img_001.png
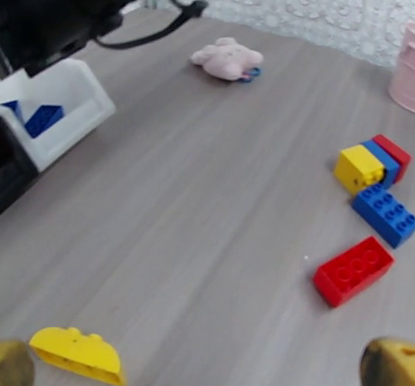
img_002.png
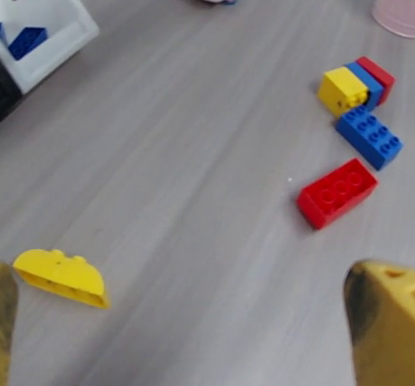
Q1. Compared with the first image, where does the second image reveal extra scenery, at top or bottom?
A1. bottom

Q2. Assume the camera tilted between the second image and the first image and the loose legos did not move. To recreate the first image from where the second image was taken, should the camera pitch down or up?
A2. up

